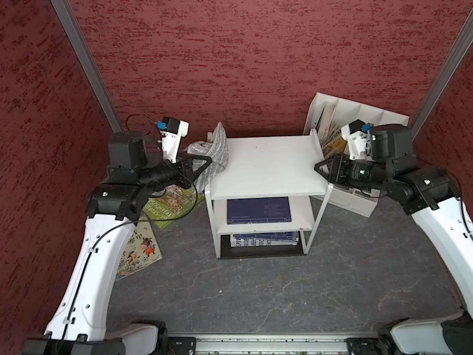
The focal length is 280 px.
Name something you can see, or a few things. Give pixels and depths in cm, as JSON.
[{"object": "white blue magazine in holder", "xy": [322, 107], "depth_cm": 103.8}]
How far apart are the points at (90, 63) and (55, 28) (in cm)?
13.2
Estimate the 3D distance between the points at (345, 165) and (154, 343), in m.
0.58
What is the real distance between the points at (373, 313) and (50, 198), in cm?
97.5
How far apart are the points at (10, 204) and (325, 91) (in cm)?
99.5
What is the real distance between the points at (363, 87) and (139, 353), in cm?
104.1
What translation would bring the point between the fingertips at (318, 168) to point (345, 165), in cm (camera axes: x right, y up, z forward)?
3.2, 0.3, -10.0
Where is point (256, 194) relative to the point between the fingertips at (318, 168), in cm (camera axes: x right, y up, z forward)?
-15.3, -6.2, -4.0
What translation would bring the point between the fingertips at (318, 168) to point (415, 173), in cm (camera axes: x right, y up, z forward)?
11.1, -1.6, -22.2
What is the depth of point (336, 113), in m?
1.06
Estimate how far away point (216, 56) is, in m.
0.94
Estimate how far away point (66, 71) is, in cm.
85.5
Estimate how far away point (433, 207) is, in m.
0.44
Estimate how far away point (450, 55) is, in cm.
91.6
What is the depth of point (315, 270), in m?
0.90
